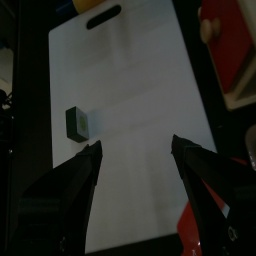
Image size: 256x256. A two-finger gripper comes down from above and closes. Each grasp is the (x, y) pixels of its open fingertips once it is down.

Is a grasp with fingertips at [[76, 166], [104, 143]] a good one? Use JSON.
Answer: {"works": false, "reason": "misses"}

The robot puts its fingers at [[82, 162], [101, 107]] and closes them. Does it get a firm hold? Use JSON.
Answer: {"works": false, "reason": "slips"}

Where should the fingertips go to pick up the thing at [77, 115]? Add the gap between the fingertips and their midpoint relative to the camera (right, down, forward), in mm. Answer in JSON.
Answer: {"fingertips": [[65, 136], [96, 119]], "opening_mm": 64, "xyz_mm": [-84, 0, 272]}

